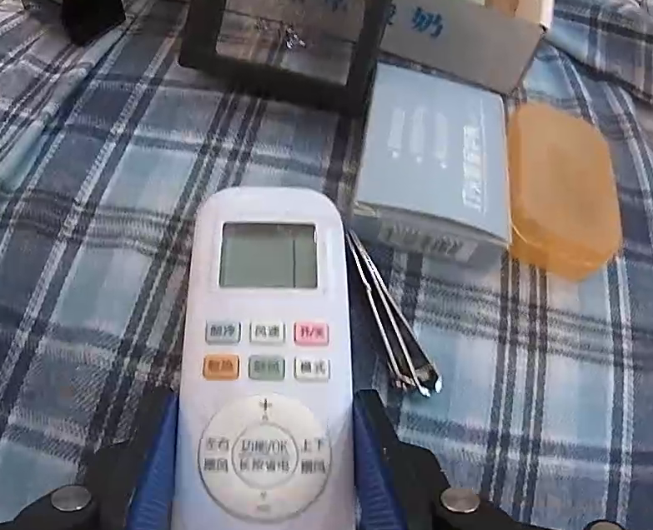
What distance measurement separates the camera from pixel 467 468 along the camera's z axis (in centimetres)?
12.5

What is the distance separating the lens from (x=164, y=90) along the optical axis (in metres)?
0.178

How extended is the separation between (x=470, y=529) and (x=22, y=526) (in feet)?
0.232

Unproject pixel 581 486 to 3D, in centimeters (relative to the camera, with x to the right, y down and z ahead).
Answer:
(7.5, 6.2, 12.5)

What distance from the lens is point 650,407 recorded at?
0.138 m

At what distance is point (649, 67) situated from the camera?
0.660 feet

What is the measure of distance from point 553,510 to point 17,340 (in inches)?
6.26

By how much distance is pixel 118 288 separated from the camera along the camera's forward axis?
138 millimetres

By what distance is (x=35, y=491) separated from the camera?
0.107 m

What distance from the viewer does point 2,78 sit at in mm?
176

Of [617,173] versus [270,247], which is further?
[617,173]

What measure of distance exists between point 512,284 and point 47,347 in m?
0.140

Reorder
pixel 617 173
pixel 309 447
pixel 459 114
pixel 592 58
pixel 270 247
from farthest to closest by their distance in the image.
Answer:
pixel 592 58 → pixel 617 173 → pixel 459 114 → pixel 270 247 → pixel 309 447

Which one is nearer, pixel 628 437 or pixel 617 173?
pixel 628 437

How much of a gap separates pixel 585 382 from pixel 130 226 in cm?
14.8

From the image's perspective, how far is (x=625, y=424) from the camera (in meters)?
0.135

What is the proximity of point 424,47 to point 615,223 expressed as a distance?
0.100m

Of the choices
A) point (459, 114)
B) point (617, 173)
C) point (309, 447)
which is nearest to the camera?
point (309, 447)

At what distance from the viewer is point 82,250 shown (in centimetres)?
14.2

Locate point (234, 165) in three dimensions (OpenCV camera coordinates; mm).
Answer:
(-30, -33, 164)

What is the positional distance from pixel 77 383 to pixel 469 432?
0.349 ft

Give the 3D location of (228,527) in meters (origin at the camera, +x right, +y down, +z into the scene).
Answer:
(-0.019, 0.056, 0.097)
